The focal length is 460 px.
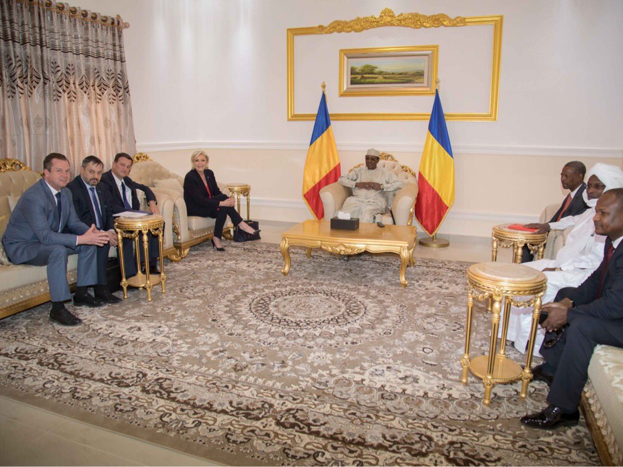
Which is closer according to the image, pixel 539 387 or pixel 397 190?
pixel 539 387

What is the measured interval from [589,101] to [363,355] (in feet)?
15.4

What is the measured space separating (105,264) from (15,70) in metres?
2.24

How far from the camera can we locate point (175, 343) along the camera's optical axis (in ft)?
10.6

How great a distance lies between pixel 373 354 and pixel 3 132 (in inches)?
163

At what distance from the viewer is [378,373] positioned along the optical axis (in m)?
2.85

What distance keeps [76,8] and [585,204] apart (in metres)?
5.54

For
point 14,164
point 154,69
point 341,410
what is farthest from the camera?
point 154,69

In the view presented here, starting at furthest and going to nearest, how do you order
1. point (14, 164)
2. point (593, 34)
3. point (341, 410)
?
point (593, 34)
point (14, 164)
point (341, 410)

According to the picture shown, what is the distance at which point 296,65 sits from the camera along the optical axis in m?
6.77

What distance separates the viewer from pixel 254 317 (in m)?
3.69

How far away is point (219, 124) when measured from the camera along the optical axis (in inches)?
289

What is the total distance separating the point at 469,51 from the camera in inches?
236

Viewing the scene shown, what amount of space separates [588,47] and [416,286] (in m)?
3.79

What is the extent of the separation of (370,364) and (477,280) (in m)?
0.93

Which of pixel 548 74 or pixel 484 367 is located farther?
pixel 548 74

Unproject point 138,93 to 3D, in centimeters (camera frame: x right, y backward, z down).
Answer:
(-243, -637, -197)

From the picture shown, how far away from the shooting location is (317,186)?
6.55 meters

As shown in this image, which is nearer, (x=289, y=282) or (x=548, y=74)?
(x=289, y=282)

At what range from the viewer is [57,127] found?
4.99 metres

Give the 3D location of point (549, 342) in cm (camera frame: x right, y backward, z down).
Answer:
(137, -265, 63)

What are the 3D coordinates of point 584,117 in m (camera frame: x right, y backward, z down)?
(3.39, -5.72, -1.44)

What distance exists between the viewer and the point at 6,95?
447cm
